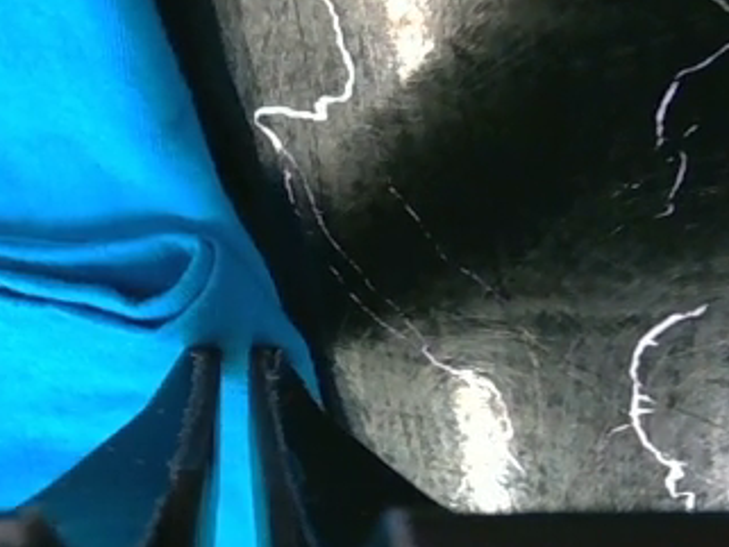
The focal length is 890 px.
<question>camera to pixel (30, 253) distance pls
[mm] Roughly is fine.</question>
<answer>142 millimetres</answer>
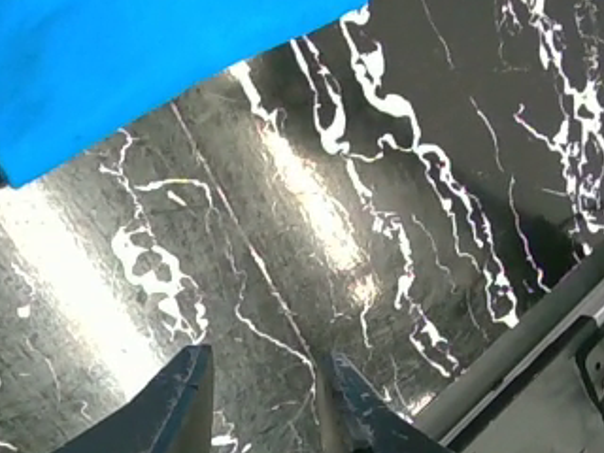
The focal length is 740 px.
<question>camera to pixel (202, 34) distance pls
[mm] Roughly is fine.</question>
<answer>336 millimetres</answer>
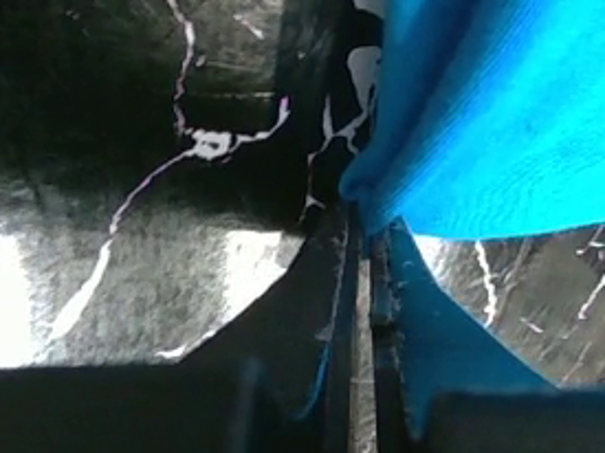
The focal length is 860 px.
<question>camera to pixel (58, 93) distance pls
[mm] Roughly is fine.</question>
<answer>109 millimetres</answer>
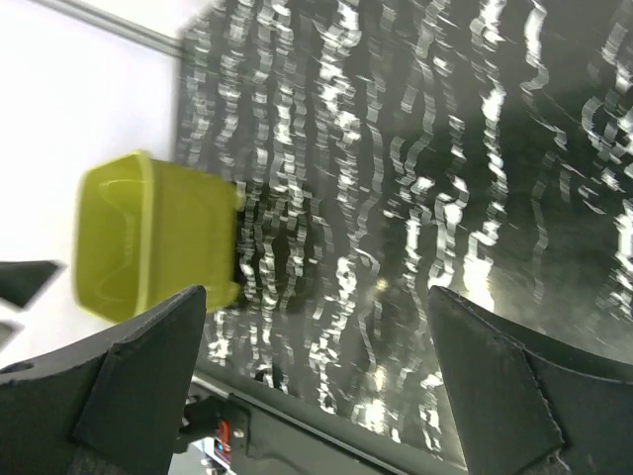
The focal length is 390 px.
<question>camera to pixel (383, 131) distance pls
[mm] Roughly is fine.</question>
<answer>465 millimetres</answer>
